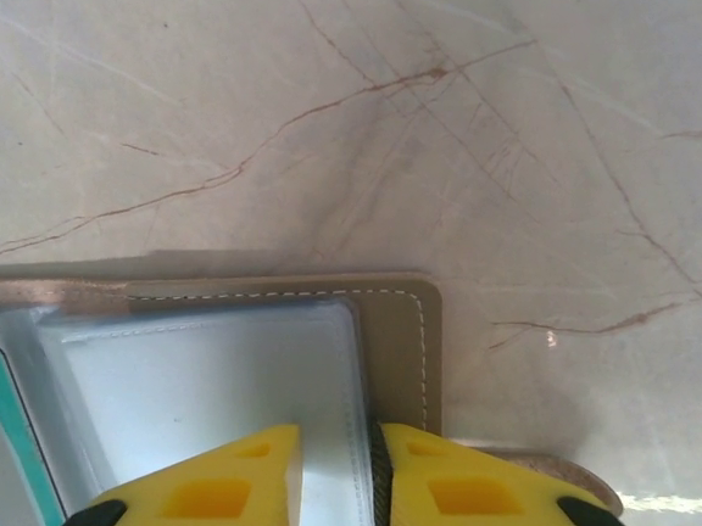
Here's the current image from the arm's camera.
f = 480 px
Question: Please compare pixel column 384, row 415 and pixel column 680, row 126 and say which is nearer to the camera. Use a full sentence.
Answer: Of pixel column 680, row 126 and pixel column 384, row 415, the one nearer the lens is pixel column 680, row 126.

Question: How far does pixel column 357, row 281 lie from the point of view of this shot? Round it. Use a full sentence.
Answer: From the look of it, pixel column 357, row 281 is 9 centimeters from the camera.

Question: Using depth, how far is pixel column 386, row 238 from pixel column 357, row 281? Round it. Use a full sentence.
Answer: The distance separating pixel column 386, row 238 and pixel column 357, row 281 is roughly 1 centimeter.

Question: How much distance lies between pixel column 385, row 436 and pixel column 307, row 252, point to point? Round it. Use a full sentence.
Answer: In the real scene, pixel column 385, row 436 and pixel column 307, row 252 are separated by 3 centimeters, point to point.

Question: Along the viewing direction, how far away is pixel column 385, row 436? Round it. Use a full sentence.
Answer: Pixel column 385, row 436 sits 8 centimeters from the camera.

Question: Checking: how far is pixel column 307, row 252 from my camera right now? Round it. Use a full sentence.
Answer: Along the camera's viewing axis, pixel column 307, row 252 is 9 centimeters out.

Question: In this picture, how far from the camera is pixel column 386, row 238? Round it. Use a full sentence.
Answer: The z-distance from the camera to pixel column 386, row 238 is 8 centimeters.

